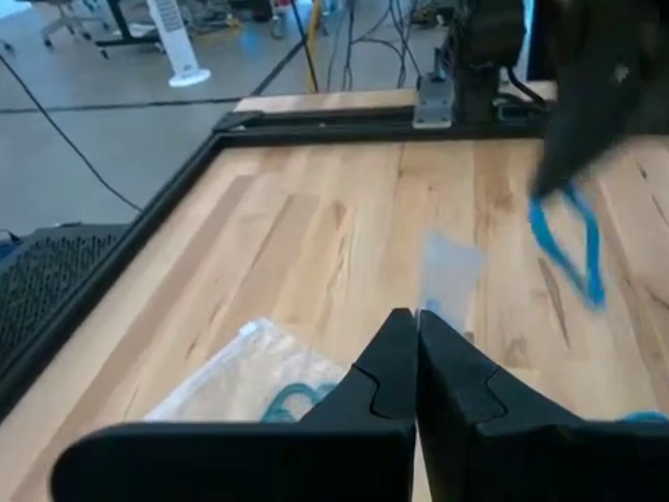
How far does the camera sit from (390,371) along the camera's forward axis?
71 mm

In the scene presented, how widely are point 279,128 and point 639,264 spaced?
1.605ft

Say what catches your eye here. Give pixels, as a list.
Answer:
- bright blue rubber band (567,244)

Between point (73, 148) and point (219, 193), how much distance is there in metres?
2.45

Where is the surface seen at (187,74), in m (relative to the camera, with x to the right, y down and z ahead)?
(-1.015, -1.228, 3.240)

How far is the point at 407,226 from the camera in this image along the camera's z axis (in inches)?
18.38

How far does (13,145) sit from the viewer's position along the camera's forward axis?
2838 millimetres

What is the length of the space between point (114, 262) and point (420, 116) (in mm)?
411

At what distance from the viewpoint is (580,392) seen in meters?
0.29

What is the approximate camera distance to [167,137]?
255.8cm

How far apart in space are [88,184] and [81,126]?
0.86 m

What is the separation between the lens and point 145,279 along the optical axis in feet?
1.56

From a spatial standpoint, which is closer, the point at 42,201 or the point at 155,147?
the point at 42,201

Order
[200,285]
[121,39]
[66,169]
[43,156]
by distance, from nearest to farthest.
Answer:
[200,285] → [66,169] → [43,156] → [121,39]

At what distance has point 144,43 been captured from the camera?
4.10 metres

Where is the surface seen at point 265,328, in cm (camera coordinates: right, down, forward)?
(-5.8, 6.7, 39.5)

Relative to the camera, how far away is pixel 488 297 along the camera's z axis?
1.229ft
